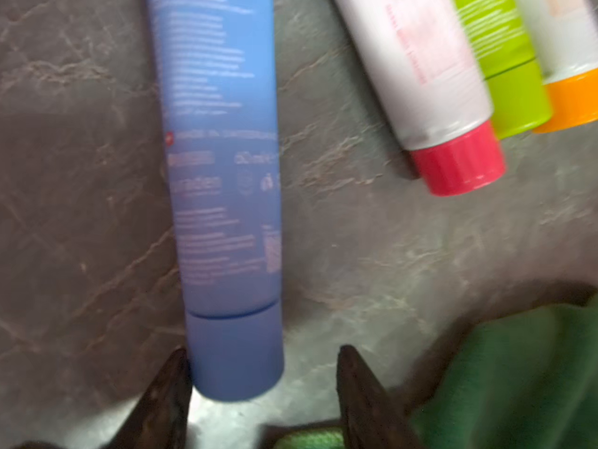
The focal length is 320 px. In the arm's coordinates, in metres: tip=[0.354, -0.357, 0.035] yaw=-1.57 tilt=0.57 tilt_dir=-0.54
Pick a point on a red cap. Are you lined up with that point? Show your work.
Red cap: at (460, 159)
Spot straight below the gripper: (265, 362)
Offset right in the image ≈ 0.069 m
Offset up in the image ≈ 0.057 m
Image right, in the arm's axes = (cos(yaw), sin(yaw)) = (cos(-1.57), sin(-1.57)) = (0.001, -1.000)
Image up, in the arm's axes = (-sin(yaw), cos(yaw)) = (1.000, 0.001)
Move = offset right · image right + offset up · image up = 0.069 · (0.001, -1.000) + 0.057 · (1.000, 0.001) = (0.057, -0.069) m
Target = tip + move = (0.354, -0.357) + (0.057, -0.069) = (0.411, -0.426) m
Length of the move = √(0.057² + (-0.069)²) = 0.089 m
Lined up (within 0.02 m)? 0.089 ≥ 0.02, so no
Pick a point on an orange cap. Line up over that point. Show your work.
Orange cap: at (577, 100)
Spot straight below the gripper: (265, 362)
Offset right in the image ≈ 0.130 m
Offset up in the image ≈ 0.081 m
Image right, in the arm's axes = (cos(yaw), sin(yaw)) = (cos(-1.57), sin(-1.57)) = (0.001, -1.000)
Image up, in the arm's axes = (-sin(yaw), cos(yaw)) = (1.000, 0.001)
Move = offset right · image right + offset up · image up = 0.130 · (0.001, -1.000) + 0.081 · (1.000, 0.001) = (0.081, -0.130) m
Target = tip + move = (0.354, -0.357) + (0.081, -0.130) = (0.435, -0.487) m
Length of the move = √(0.081² + (-0.130)²) = 0.153 m
Lined up before moving (within 0.02 m)? 0.153 ≥ 0.02, so no
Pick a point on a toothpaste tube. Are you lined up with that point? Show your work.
Toothpaste tube: at (222, 122)
Spot straight below the gripper: (265, 362)
Offset right in the image ≈ -0.013 m
Offset up in the image ≈ 0.066 m
Image right, in the arm's axes = (cos(yaw), sin(yaw)) = (cos(-1.57), sin(-1.57)) = (0.001, -1.000)
Image up, in the arm's axes = (-sin(yaw), cos(yaw)) = (1.000, 0.001)
Move = offset right · image right + offset up · image up = -0.013 · (0.001, -1.000) + 0.066 · (1.000, 0.001) = (0.066, 0.013) m
Target = tip + move = (0.354, -0.357) + (0.066, 0.013) = (0.420, -0.344) m
Length of the move = √(0.066² + 0.013²) = 0.067 m
Lined up (within 0.02 m)? 0.067 ≥ 0.02, so no
